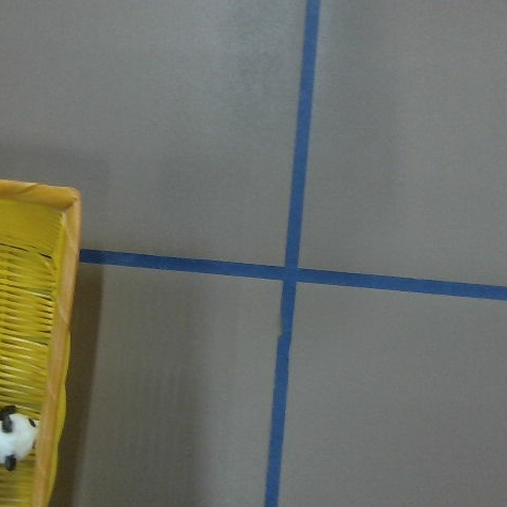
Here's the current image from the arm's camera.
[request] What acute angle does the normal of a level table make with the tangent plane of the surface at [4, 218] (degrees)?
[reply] 25 deg.
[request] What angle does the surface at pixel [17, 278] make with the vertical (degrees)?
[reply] 87 deg.
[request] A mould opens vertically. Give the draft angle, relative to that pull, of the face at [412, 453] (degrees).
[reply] 90 deg.
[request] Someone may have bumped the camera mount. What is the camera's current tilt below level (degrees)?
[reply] 88 deg.
